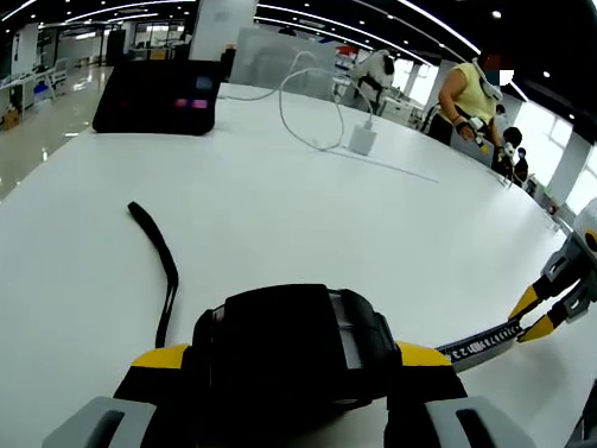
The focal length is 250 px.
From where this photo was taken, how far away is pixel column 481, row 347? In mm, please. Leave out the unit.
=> 167
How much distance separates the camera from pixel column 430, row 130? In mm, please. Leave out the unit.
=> 1314
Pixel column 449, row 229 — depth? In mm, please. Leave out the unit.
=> 356
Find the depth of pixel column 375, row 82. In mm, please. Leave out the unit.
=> 2152
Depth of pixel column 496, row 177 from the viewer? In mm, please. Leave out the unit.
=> 1098
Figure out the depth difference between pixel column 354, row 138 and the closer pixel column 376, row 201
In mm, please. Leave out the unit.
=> 133
